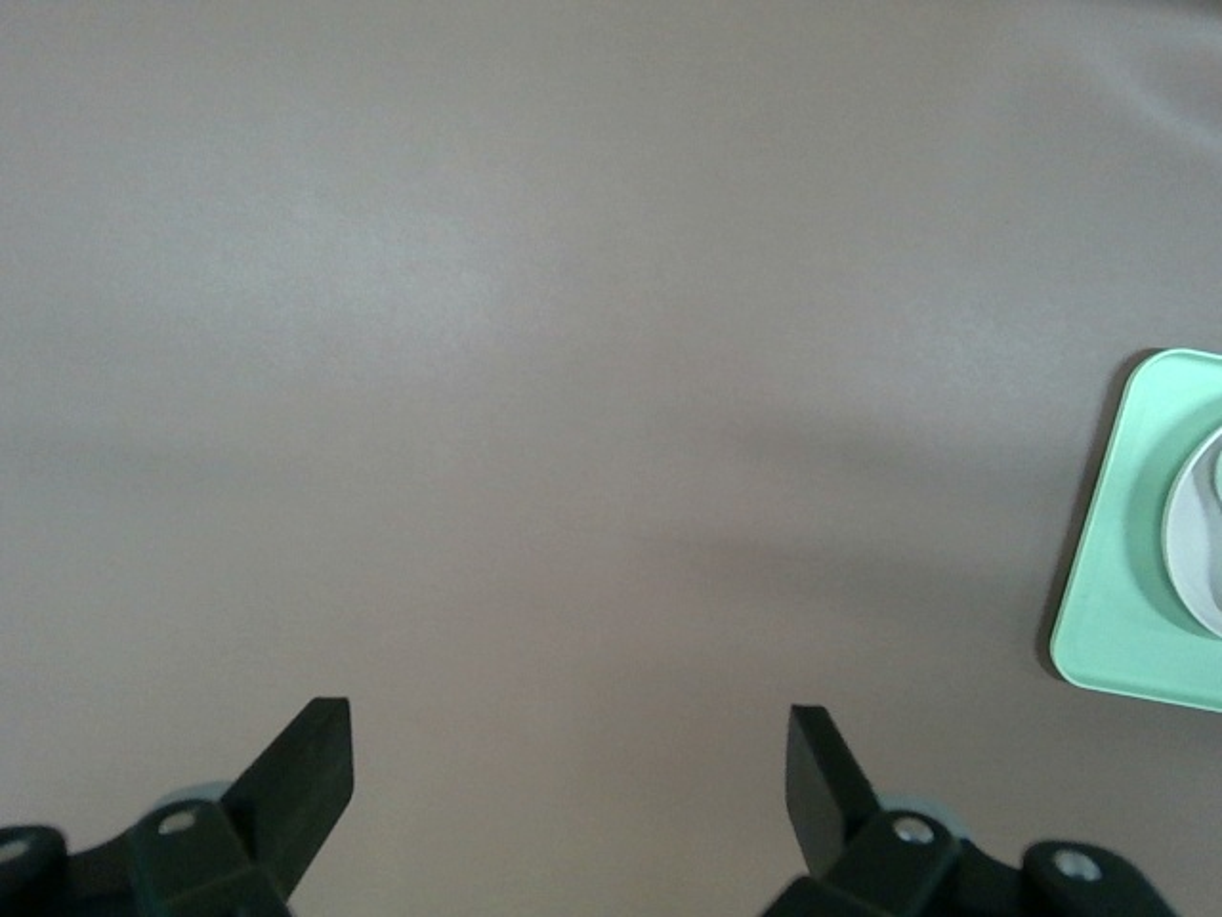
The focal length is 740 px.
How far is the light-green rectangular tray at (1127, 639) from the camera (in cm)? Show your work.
True span ≈ 25.5 cm
Edge pixels: (1136, 371), (1136, 696)
Apparent span = 696 − 371 = 325 px
Distance = focal length × true span ÷ apparent span = 740 × 25.5 ÷ 325 = 58.1 cm
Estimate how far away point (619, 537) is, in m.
0.56
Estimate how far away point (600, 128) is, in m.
0.52
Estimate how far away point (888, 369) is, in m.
0.55
